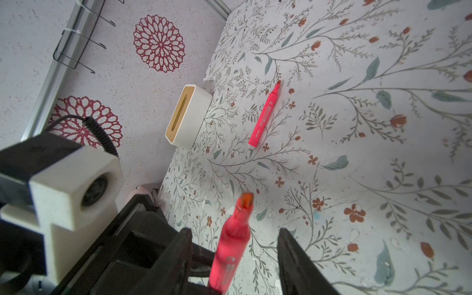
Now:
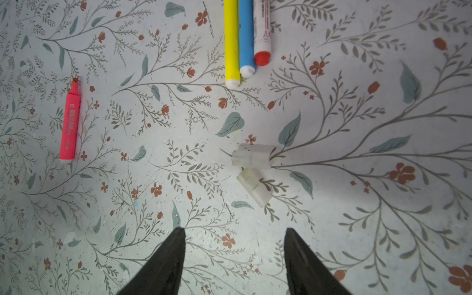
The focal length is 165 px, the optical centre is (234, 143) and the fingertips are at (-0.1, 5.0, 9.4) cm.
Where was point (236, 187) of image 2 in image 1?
out of view
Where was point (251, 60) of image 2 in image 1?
out of view
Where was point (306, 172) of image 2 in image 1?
out of view
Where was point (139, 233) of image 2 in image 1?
[312, 251]
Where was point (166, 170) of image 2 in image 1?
[379, 196]
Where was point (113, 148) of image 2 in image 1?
[301, 148]
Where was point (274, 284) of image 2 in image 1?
out of view
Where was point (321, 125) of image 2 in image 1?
out of view
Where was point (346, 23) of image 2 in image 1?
out of view
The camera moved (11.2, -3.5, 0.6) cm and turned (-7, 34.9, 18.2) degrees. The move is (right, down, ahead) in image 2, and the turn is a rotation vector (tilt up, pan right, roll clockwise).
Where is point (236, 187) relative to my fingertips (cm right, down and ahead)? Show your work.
Same point in image 1: out of view, so can't triangulate
Depth by eye ≈ 17.3 cm
Right of the camera ≈ 0.2 cm
Down from the camera ≈ 4.3 cm
Offset = (right, down, depth) - fingertips = (0.2, 4.3, 17.3) - (-0.1, 5.0, 9.4) = (0.3, -0.7, 7.9) cm
Between the fingers? no
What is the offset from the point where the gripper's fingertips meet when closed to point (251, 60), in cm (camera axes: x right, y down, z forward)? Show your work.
Same point in image 1: out of view, so can't triangulate
Depth by eye ≈ 16.0 cm
Right of the camera ≈ 1.7 cm
Down from the camera ≈ -7.5 cm
Offset = (right, down, depth) - fingertips = (1.7, -7.5, 16.0) - (-0.1, 5.0, 9.4) = (1.8, -12.5, 6.6) cm
Between the fingers? no
